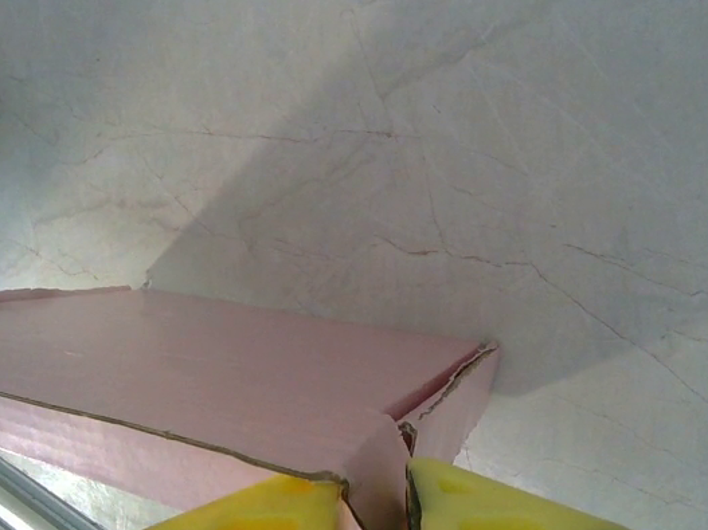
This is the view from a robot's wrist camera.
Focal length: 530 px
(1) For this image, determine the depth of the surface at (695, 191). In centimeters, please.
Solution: 19.0
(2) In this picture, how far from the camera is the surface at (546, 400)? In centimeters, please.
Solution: 21.6
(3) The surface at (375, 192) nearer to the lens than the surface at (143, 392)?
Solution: no
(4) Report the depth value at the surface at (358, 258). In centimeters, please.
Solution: 24.5
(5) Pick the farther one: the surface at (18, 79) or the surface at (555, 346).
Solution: surface at (18, 79)
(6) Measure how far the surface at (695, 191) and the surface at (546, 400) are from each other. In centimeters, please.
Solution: 9.8
